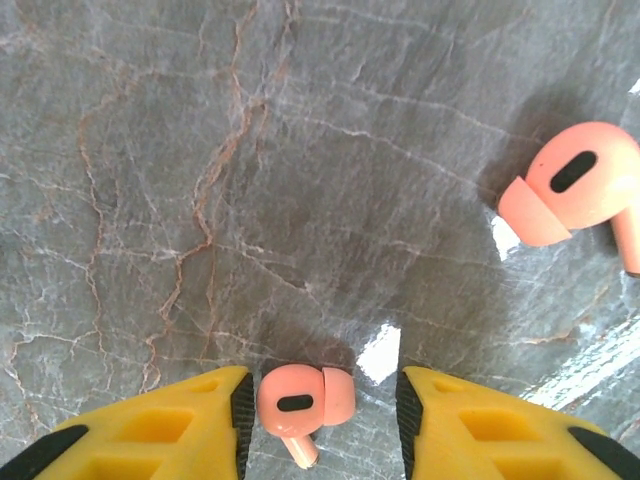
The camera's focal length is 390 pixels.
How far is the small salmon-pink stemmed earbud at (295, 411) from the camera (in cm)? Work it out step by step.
Actual span ≈ 1.8 cm
Edges: (278, 435), (329, 368)
Span in pixels = √((329 − 278)² + (435 − 368)²) = 84 px
Depth = focal length × actual span / span in pixels = 390 × 1.8 / 84 = 8.4 cm
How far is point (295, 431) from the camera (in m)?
0.085
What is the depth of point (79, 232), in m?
0.086
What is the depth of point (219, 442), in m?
0.067
